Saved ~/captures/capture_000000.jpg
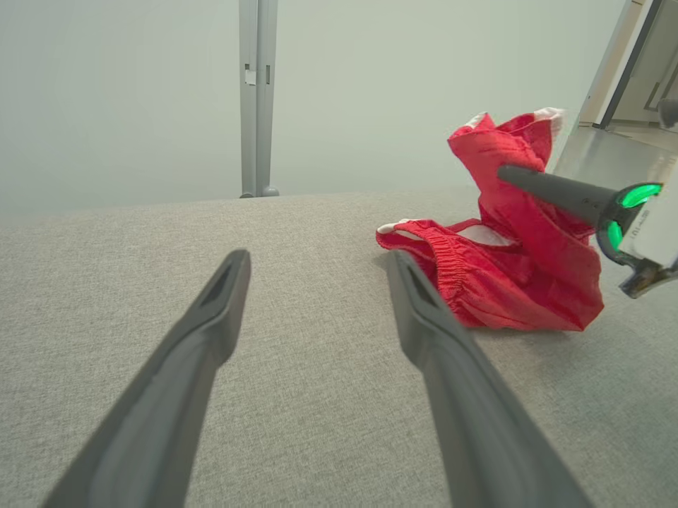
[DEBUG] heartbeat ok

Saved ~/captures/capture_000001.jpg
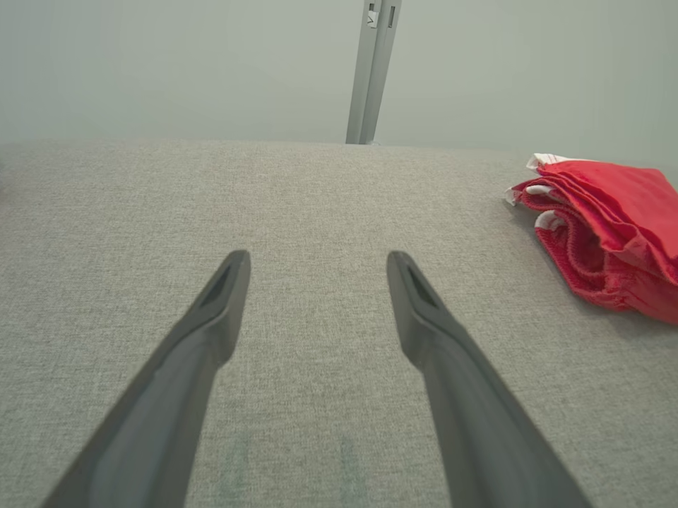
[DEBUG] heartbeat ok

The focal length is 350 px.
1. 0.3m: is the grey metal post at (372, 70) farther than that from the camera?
yep
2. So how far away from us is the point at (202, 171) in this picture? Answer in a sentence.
From where the picture was taken, the point at (202, 171) is about 0.321m away.
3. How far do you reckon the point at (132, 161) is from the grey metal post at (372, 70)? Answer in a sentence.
distance from the point at (132, 161) to the grey metal post at (372, 70) is roughly 0.531m
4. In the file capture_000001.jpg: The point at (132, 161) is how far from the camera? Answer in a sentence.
From the lens, the point at (132, 161) is about 0.324m away.
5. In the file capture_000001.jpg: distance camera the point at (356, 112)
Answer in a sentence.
The range from the camera to the point at (356, 112) is 0.723m.
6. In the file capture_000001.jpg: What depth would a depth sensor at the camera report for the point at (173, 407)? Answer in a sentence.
The range from the camera to the point at (173, 407) is 0.060m.
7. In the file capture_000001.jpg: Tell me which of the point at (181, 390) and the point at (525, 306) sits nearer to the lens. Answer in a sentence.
Comparing how far the point at (181, 390) and the point at (525, 306) are from the camera, the nearer is the point at (181, 390).
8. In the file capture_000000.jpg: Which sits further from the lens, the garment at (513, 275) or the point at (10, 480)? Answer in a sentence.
Comparing the garment at (513, 275) and the point at (10, 480), the more distant object is the garment at (513, 275).
